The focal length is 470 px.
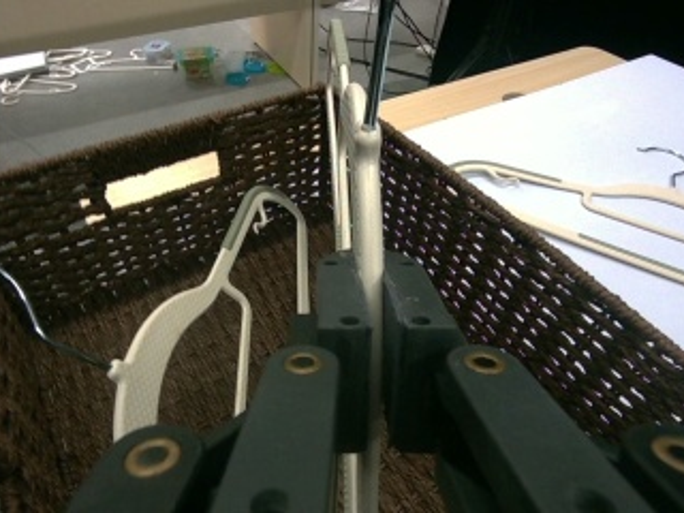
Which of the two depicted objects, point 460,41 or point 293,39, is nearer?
point 460,41

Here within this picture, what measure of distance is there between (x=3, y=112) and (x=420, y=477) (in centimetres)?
202.3

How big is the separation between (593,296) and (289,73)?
192.8cm

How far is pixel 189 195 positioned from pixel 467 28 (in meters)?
1.454

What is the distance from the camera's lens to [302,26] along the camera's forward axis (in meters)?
1.709

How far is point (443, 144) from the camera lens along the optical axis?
50.4 cm

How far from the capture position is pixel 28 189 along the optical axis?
0.262m

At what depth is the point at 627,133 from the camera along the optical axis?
54.1cm

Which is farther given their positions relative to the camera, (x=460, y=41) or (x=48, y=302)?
(x=460, y=41)

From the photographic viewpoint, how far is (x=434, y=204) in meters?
0.288

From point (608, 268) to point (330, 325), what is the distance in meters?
0.386

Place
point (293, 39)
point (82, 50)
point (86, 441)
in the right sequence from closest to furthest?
point (86, 441) < point (293, 39) < point (82, 50)

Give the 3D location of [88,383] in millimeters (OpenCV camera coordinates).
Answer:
(-161, 81, 288)

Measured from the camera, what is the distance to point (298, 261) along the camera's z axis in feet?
1.186

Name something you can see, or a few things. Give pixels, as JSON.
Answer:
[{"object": "cream hanger", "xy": [368, 214]}]

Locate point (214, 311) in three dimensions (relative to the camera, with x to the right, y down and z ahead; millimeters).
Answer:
(-92, 40, 334)

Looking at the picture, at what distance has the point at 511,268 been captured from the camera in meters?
0.255

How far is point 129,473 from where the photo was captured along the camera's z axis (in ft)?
0.175
